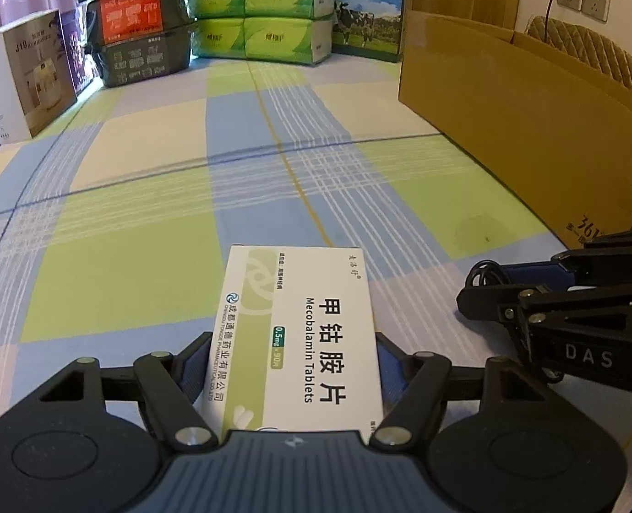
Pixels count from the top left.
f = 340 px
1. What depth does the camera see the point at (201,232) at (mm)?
233 millimeters.
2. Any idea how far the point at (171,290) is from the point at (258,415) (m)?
0.113 meters.
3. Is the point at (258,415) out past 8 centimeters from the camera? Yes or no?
Yes.
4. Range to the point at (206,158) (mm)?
302 millimeters.
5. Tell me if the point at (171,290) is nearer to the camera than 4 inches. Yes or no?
No.
